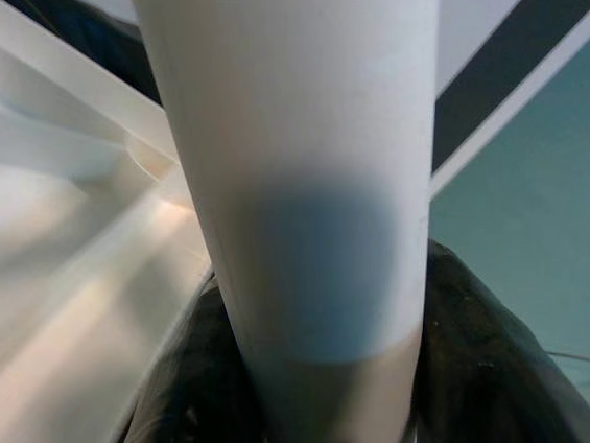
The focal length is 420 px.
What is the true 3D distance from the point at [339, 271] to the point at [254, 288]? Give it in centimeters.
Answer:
That's roughly 1.2cm.
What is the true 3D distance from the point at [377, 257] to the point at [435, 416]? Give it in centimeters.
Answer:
That's roughly 2.7cm.
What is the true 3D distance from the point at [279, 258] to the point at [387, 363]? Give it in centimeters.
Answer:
That's roughly 2.3cm.
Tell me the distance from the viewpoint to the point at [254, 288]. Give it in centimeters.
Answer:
I'd estimate 5.7cm.
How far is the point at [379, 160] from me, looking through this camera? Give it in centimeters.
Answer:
5.4cm from the camera.
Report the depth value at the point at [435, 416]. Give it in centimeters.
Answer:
Estimated at 6.2cm.
